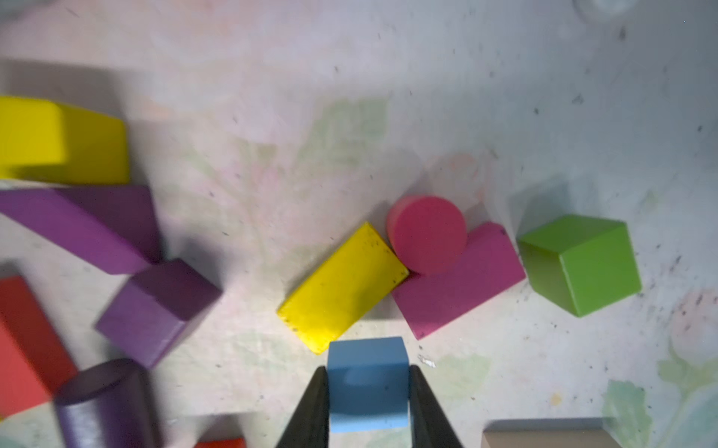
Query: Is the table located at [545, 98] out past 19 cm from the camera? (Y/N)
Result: N
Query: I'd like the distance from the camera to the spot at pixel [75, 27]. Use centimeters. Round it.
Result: 11 cm
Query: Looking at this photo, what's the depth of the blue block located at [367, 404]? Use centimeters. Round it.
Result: 9 cm
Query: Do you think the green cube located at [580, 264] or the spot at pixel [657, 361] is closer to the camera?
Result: the green cube located at [580, 264]
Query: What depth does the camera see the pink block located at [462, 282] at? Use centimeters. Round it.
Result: 12 cm
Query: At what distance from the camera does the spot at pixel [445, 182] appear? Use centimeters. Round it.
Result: 13 cm
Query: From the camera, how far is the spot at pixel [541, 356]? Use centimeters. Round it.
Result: 14 cm
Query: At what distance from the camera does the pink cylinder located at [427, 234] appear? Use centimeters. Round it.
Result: 10 cm
